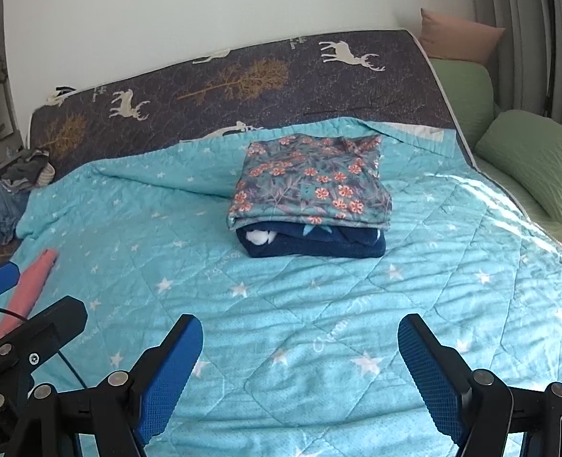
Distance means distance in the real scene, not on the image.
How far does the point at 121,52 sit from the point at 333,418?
1.593 meters

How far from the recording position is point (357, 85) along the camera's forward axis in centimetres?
96.8

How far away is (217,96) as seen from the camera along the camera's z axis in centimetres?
103.7

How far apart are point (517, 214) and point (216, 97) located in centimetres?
105.8

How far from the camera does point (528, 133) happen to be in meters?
0.703

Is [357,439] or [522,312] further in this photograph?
[522,312]

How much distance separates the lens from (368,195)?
366 mm

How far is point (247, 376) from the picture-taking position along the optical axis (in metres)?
0.246

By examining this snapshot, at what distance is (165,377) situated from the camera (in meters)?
0.077

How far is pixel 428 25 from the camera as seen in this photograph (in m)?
0.893

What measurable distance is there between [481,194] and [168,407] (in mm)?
746

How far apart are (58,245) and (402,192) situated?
3.018 ft

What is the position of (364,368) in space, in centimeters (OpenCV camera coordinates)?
(7.5, 12.9, 24.3)

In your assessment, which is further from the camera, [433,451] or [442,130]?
[442,130]

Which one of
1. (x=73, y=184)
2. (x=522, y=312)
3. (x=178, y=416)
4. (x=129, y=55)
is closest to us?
(x=178, y=416)

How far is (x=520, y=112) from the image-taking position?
2.560 ft

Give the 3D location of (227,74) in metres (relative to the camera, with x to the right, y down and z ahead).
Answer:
(-0.225, -0.618, 1.065)

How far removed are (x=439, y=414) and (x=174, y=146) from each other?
3.253 feet

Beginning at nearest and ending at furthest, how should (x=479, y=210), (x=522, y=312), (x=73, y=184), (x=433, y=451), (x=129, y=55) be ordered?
(x=433, y=451) < (x=522, y=312) < (x=479, y=210) < (x=73, y=184) < (x=129, y=55)

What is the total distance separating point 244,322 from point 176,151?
2.462ft

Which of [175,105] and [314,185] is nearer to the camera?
[314,185]

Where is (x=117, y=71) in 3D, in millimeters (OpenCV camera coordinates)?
(-816, -771, 1146)

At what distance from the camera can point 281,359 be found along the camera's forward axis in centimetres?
25.8
